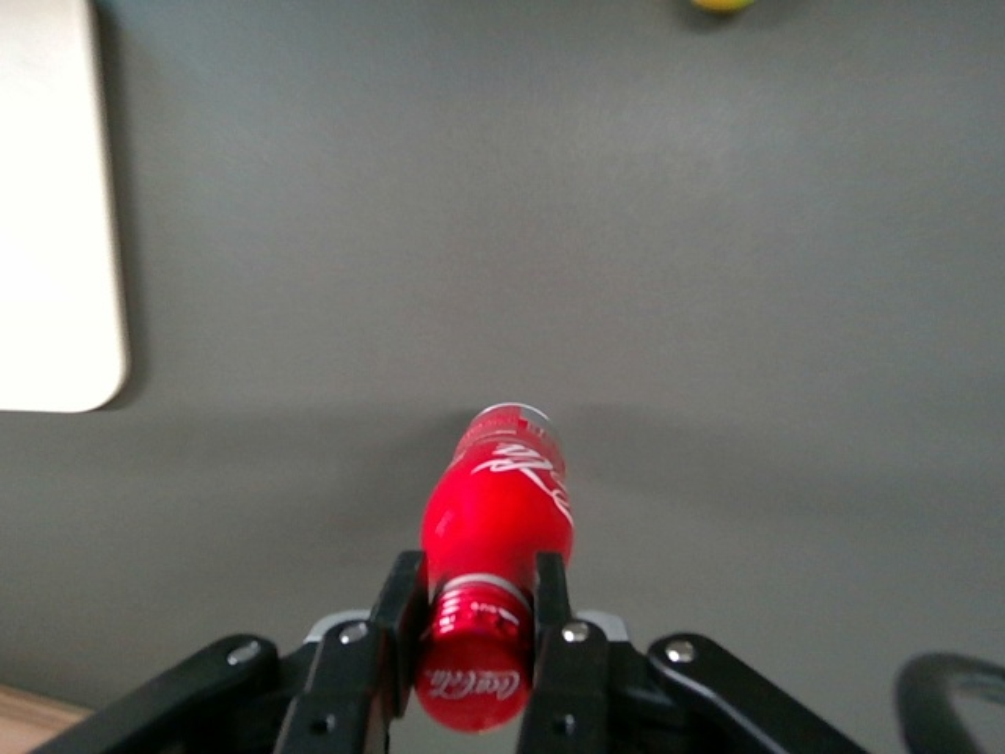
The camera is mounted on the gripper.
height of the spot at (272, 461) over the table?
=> It's 0.000 metres up.
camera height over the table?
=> The camera is at 0.378 metres.
